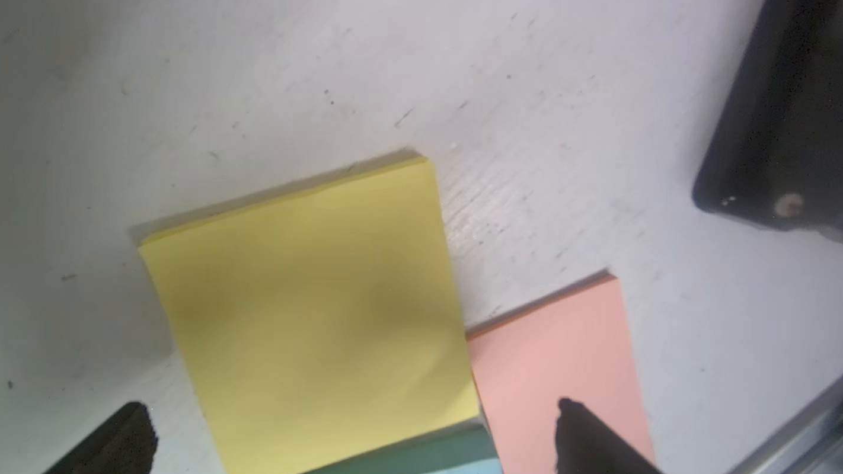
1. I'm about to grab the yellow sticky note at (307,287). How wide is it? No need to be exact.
Close to 8 centimeters.
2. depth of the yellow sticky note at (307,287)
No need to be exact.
11 centimeters.
